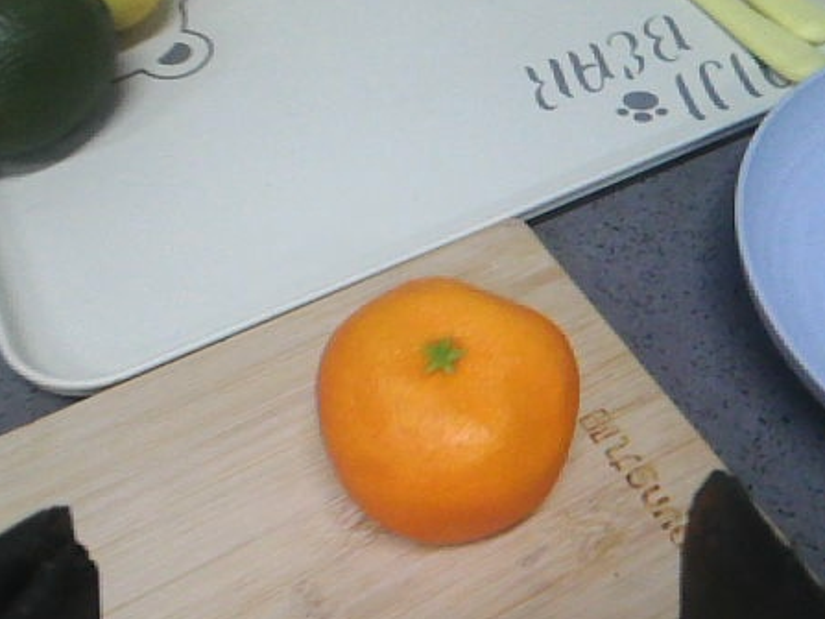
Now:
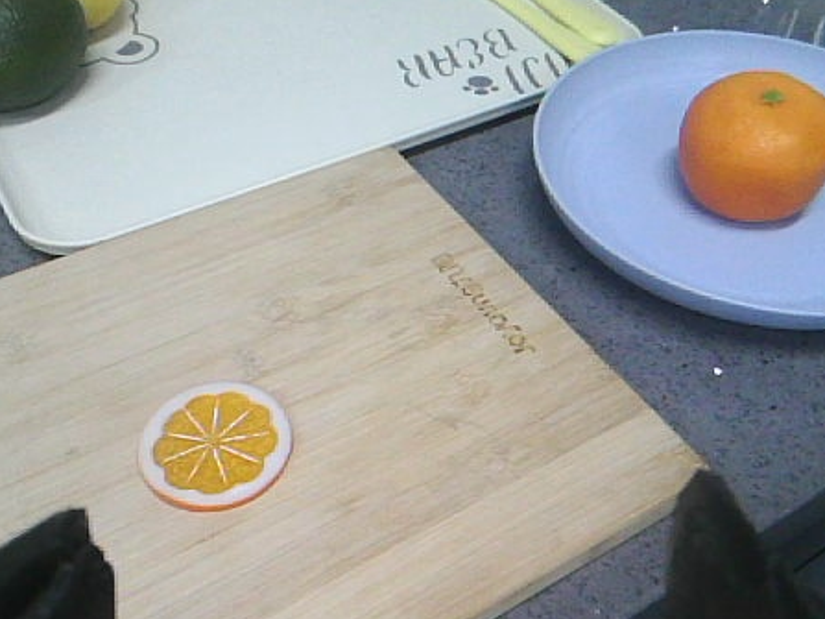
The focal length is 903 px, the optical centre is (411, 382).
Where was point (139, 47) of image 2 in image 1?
[187, 51]
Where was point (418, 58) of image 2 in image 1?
[554, 63]
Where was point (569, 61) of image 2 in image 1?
[766, 68]
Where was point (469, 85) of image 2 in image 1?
[626, 107]
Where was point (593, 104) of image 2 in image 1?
[817, 148]
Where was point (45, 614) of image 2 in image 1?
on the gripper
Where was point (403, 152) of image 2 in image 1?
[534, 221]
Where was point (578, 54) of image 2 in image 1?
[779, 56]
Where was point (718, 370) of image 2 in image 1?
out of view
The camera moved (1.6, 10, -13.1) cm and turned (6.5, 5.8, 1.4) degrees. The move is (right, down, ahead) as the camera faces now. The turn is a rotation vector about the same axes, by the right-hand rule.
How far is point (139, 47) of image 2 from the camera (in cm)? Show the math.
Match in image 1: (187, 51)
Lens distortion: small
With the camera's turn undone = (187, 51) rotated by (-6.5, -5.8, -1.4) degrees = (90, 161)
Disparity in y = 161 - 47 = 114 px
Pixels from centre = 161 - 382 = -221 px
Depth = (focal length × move down - pixels from centre × move ahead) / disparity = (903 × 10 - (-221) × (-13.1)) / 114 = (9030 - 2895.1) / 114 = 6134.9 / 114 = 53.8 cm
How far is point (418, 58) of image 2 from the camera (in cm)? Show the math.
Match in image 1: (554, 63)
Lens distortion: small
With the camera's turn undone = (554, 63) rotated by (-6.5, -5.8, -1.4) degrees = (452, 175)
Disparity in y = 175 - 58 = 117 px
Pixels from centre = 175 - 382 = -207 px
Depth = (focal length × move down - pixels from centre × move ahead) / disparity = (903 × 10 - (-207) × (-13.1)) / 117 = (9030 - 2711.7) / 117 = 6318.3 / 117 = 54.0 cm
